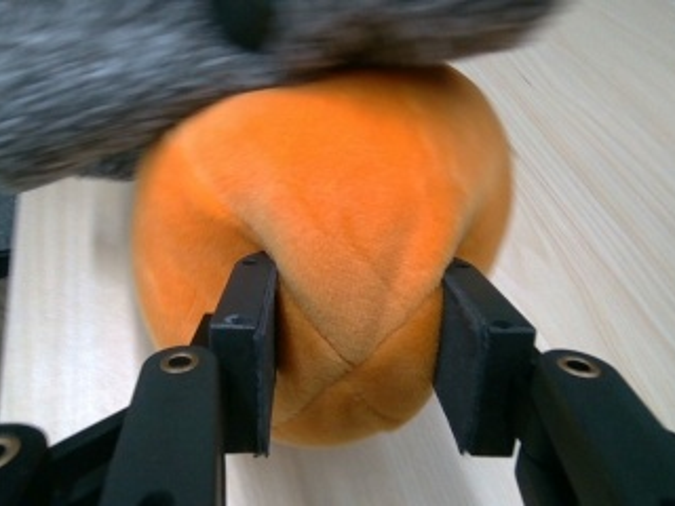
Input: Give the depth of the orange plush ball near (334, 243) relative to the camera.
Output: Estimated at 8.4 cm.
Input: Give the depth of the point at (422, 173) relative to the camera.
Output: Estimated at 8.7 cm.
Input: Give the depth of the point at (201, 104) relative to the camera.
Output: Estimated at 11.2 cm.
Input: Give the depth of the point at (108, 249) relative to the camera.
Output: Estimated at 21.1 cm.
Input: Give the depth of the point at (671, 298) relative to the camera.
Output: Estimated at 24.6 cm.
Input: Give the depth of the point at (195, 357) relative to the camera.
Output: Estimated at 6.7 cm.
